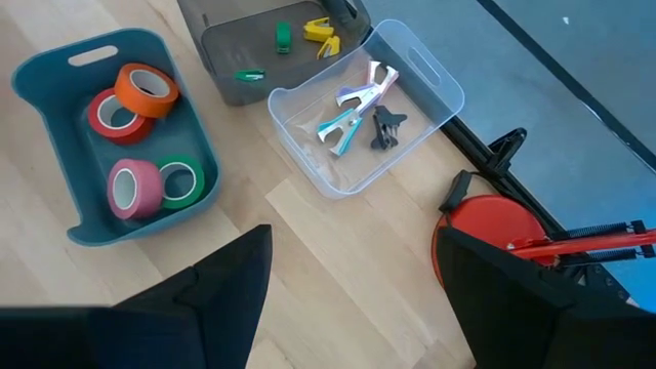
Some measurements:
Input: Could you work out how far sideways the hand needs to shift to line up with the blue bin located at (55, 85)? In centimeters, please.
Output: From here, 29.5 cm to the left.
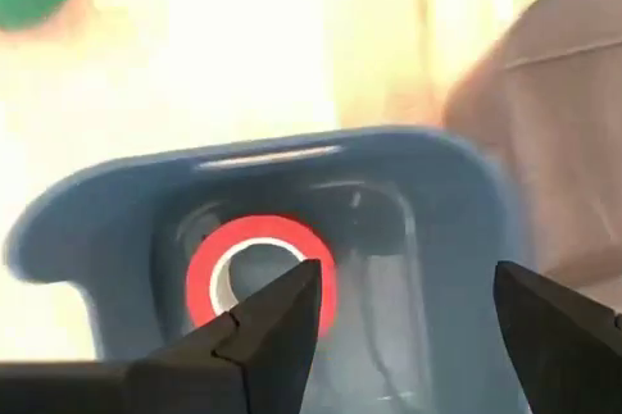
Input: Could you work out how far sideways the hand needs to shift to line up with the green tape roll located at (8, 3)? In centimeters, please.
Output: From here, 15.8 cm to the left.
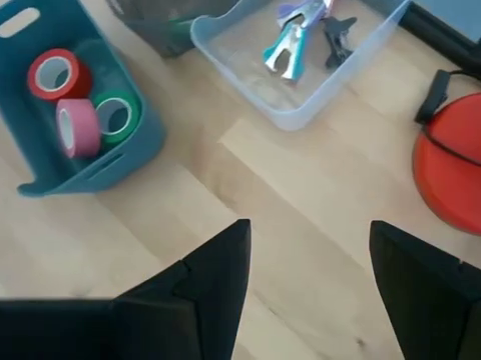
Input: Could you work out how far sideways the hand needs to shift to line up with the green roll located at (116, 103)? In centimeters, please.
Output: From here, 20.1 cm to the left.
